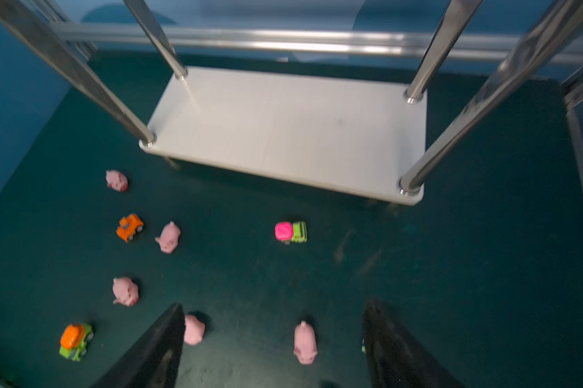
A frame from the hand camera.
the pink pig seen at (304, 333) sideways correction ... 2.1 inches to the right
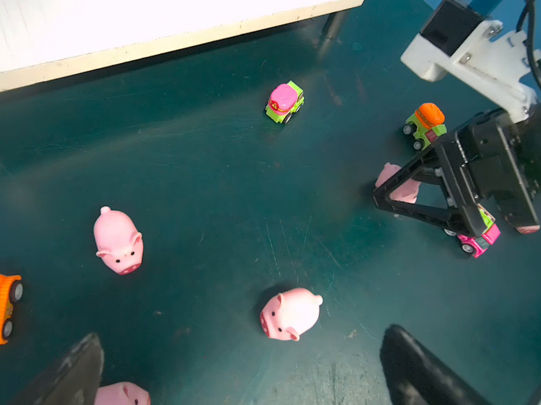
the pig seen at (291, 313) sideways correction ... 1.6 inches to the right
